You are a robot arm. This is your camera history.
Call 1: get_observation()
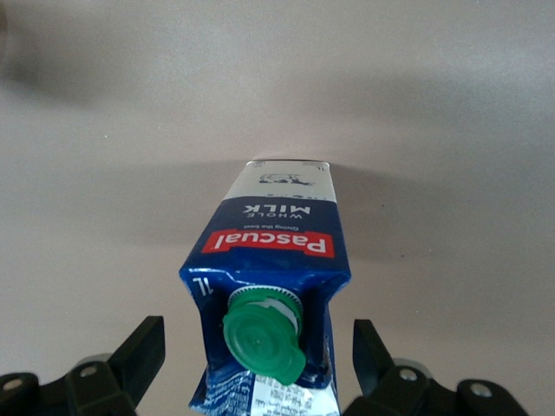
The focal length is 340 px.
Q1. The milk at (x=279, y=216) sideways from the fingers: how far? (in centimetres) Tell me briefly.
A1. Maybe 1.0 centimeters to the right.

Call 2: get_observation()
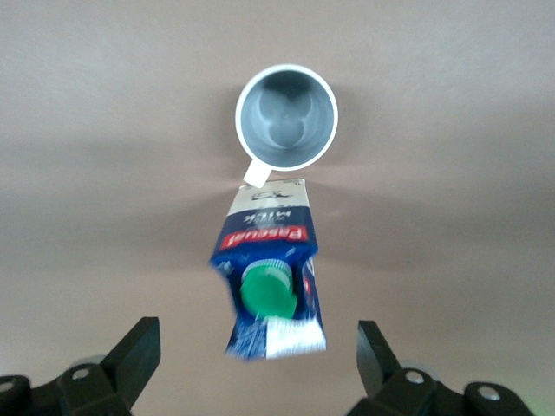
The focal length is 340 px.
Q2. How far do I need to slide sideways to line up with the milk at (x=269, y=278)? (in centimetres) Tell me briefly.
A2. Around 0.4 centimeters to the right.

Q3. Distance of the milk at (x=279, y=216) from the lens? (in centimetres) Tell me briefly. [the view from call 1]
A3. It's about 16.8 centimeters away.

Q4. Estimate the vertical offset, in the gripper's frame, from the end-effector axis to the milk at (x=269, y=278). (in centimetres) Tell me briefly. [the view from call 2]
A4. Approximately 2.1 centimeters up.

